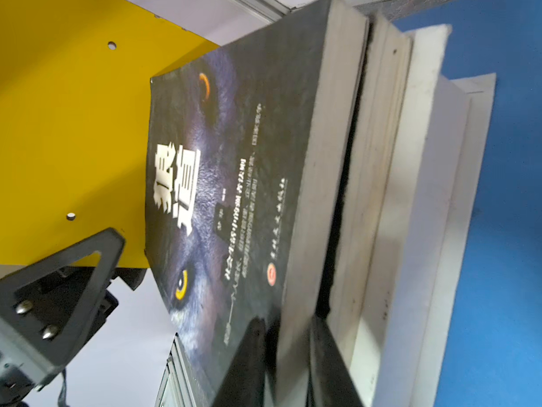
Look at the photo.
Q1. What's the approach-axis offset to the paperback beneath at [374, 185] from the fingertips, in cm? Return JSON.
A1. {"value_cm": 2.3}

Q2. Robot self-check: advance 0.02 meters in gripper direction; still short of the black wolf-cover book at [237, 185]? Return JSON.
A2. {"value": true}

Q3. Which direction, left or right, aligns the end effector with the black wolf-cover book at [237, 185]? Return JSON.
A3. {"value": "left"}

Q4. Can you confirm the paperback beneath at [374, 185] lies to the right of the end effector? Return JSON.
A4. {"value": true}

